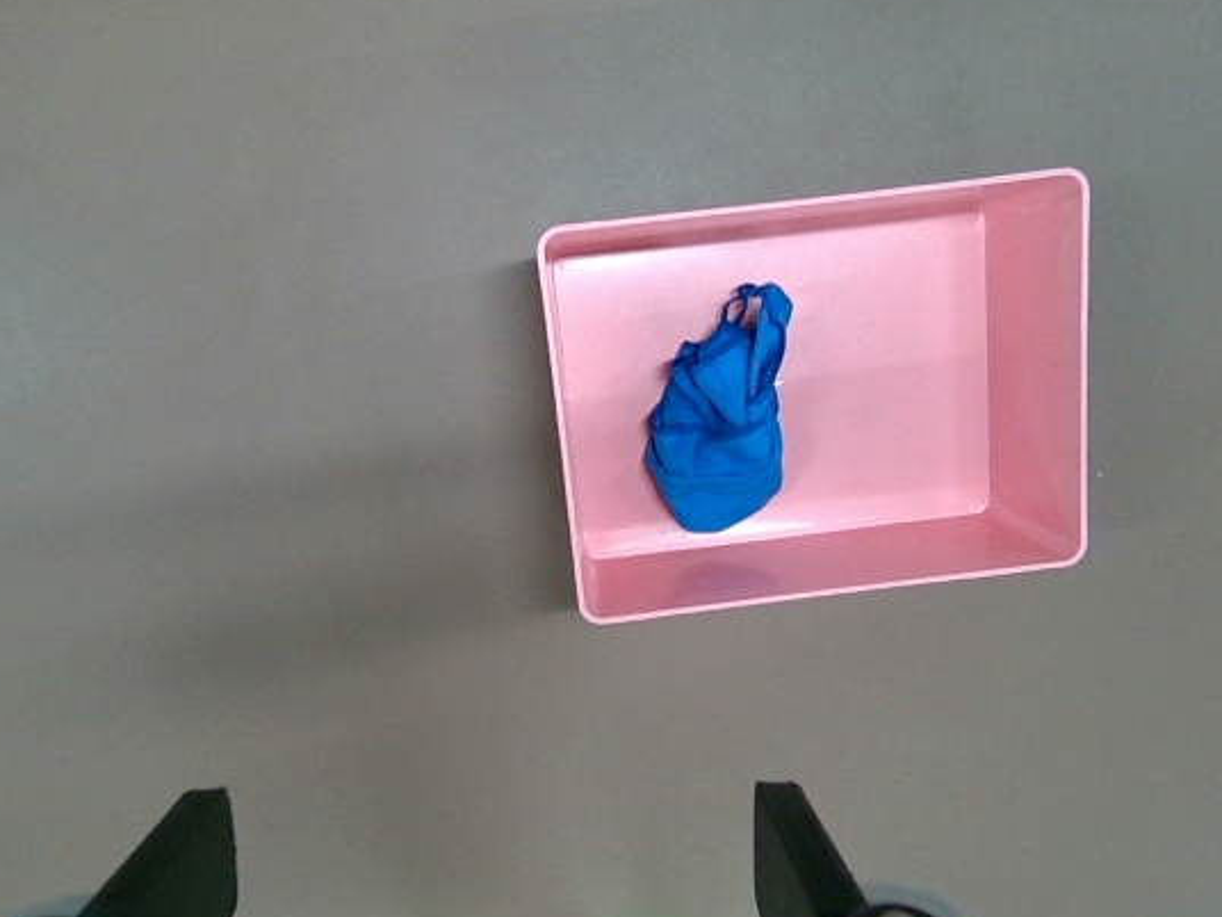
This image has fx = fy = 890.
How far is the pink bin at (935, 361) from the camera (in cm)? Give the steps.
Physical span ~ 33.0 cm
Edge pixels: (559, 427), (1083, 368)
Span in the image = sqrt((1083 - 559)**2 + (427 - 368)**2) = 527 px
Distance = focal length * physical span / span in the image = 890 * 33.0 / 527 = 55.7 cm
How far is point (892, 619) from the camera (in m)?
0.65
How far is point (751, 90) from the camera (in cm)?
57.5
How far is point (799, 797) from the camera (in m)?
0.14
